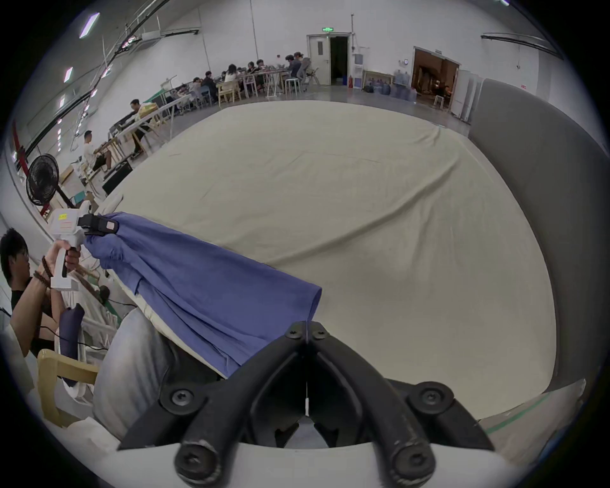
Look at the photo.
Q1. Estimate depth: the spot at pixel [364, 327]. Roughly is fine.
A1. 0.23 metres.

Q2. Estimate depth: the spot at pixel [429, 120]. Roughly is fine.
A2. 2.74 metres.

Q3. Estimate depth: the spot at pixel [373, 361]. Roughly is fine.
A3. 0.20 metres.

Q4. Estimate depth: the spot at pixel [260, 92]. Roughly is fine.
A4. 4.27 metres.

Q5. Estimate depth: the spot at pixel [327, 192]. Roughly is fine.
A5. 0.41 metres.

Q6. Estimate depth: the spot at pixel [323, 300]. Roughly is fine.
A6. 0.26 metres.

